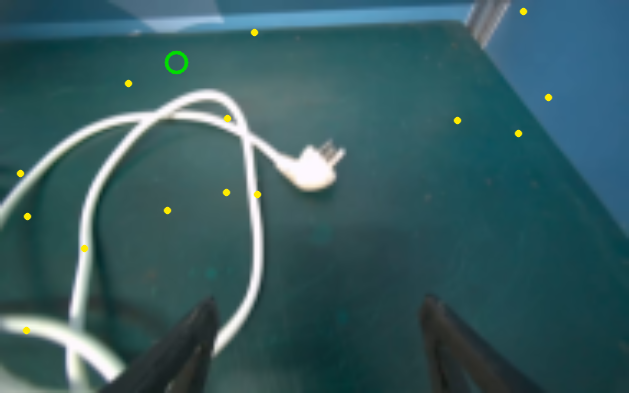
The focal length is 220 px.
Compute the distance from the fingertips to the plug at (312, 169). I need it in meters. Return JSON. {"result_m": 0.107}
